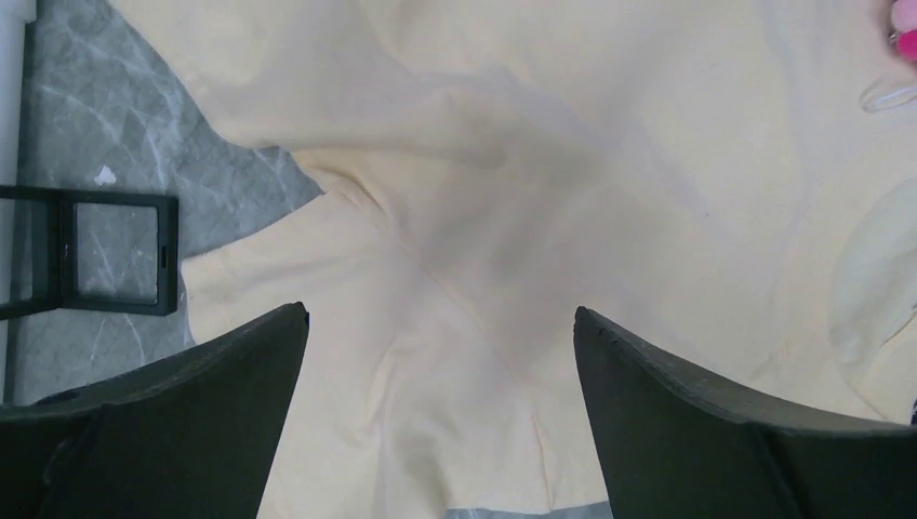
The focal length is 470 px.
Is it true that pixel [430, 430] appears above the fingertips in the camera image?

nope

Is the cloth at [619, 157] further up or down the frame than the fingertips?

up

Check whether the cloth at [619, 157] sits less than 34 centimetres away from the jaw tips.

yep

